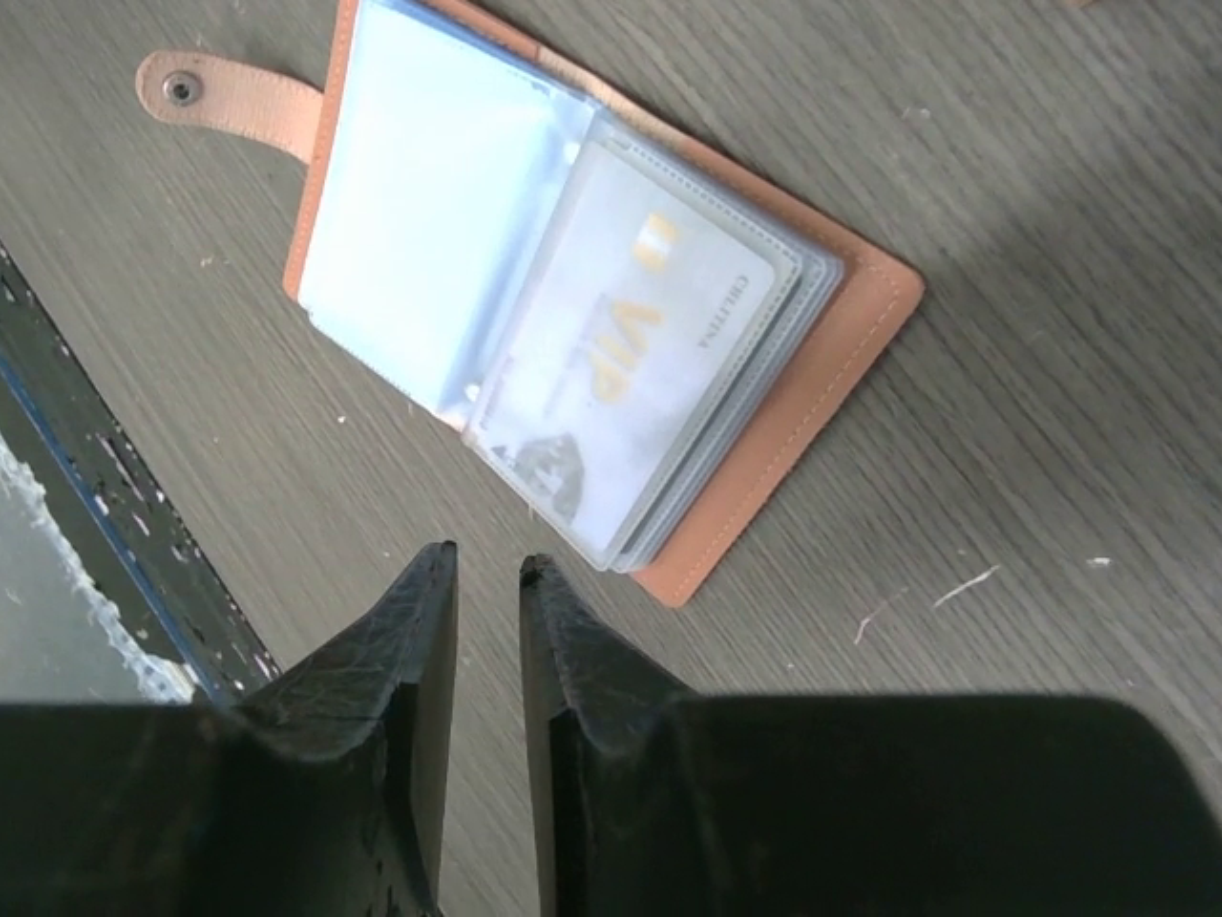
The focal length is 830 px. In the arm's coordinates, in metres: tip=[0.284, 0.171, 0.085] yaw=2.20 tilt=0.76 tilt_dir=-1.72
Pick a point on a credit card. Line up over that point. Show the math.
Credit card: at (655, 291)
Spot straight below the gripper: (636, 465)
Error right in the image ≈ 0.003 m
Error up in the image ≈ 0.042 m
Image right, in the arm's axes = (cos(yaw), sin(yaw)) = (cos(2.20), sin(2.20)) = (-0.589, 0.808)
Image up, in the arm's axes = (-sin(yaw), cos(yaw)) = (-0.808, -0.589)
Move = error right * image right + error up * image up = 0.003 * (-0.589, 0.808) + 0.042 * (-0.808, -0.589) = (-0.036, -0.022) m
Target = tip + move = (0.284, 0.171) + (-0.036, -0.022) = (0.248, 0.149) m
Distance to move = sqrt((-0.036)^2 + (-0.022)^2) = 0.042 m
Lined up before the move (within 0.02 m)? 0.042 >= 0.02, so no
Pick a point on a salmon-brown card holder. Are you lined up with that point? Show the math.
Salmon-brown card holder: at (205, 90)
Spot straight below the gripper: (636, 465)
Error right in the image ≈ -0.139 m
Error up in the image ≈ 0.088 m
Image right, in the arm's axes = (cos(yaw), sin(yaw)) = (cos(2.20), sin(2.20)) = (-0.589, 0.808)
Image up, in the arm's axes = (-sin(yaw), cos(yaw)) = (-0.808, -0.589)
Move = error right * image right + error up * image up = -0.139 * (-0.589, 0.808) + 0.088 * (-0.808, -0.589) = (0.011, -0.164) m
Target = tip + move = (0.284, 0.171) + (0.011, -0.164) = (0.295, 0.007) m
Distance to move = sqrt(0.011^2 + (-0.164)^2) = 0.164 m
Lined up (within 0.02 m)? 0.164 >= 0.02, so no
